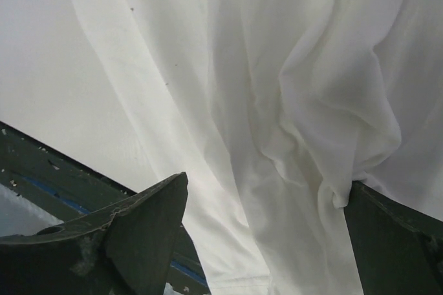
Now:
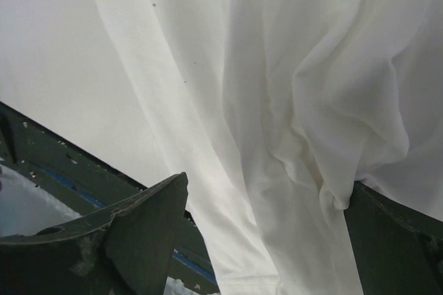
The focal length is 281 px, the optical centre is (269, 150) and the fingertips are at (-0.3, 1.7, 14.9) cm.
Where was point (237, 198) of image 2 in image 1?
[226, 199]
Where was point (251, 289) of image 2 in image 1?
[243, 291]
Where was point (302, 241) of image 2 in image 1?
[293, 239]
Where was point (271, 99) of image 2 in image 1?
[256, 97]
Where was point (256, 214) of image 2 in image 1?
[247, 213]
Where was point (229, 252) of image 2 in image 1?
[219, 253]
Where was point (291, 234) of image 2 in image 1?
[282, 232]
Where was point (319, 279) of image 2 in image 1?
[309, 275]
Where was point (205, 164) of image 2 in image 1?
[193, 167]
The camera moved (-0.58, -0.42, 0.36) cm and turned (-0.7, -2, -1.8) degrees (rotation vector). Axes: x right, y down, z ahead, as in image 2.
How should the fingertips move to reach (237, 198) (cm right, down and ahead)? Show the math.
Same point in image 1: (226, 199)
Lens distortion: small
Without the rotation = (226, 199) rotated by (0.7, 2, 1.8) degrees = (235, 194)
Parallax in y = 194 - 198 = -4 px, too small to triangulate
Estimated depth ≈ 19.3 cm
Right of the camera = (x - centre x) × depth / focal length = (237 - 269) × 19.3 / 281 = -2.2 cm
Down from the camera = (y - centre y) × depth / focal length = (198 - 150) × 19.3 / 281 = 3.3 cm
Offset = (right, down, depth) - fingertips = (-2.2, 3.3, 19.3) - (-0.3, 1.7, 14.9) = (-1.9, 1.6, 4.4) cm
Between the fingers? no
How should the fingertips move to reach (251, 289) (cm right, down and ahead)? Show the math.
Same point in image 1: (243, 291)
Lens distortion: small
Without the rotation = (243, 291) rotated by (0.7, 2, 1.8) degrees = (249, 286)
Parallax in y = 286 - 289 = -3 px, too small to triangulate
Estimated depth ≈ 22.6 cm
Right of the camera = (x - centre x) × depth / focal length = (251 - 269) × 22.6 / 281 = -1.4 cm
Down from the camera = (y - centre y) × depth / focal length = (289 - 150) × 22.6 / 281 = 11.2 cm
Offset = (right, down, depth) - fingertips = (-1.4, 11.2, 22.6) - (-0.3, 1.7, 14.9) = (-1.1, 9.5, 7.7) cm
Between the fingers? no
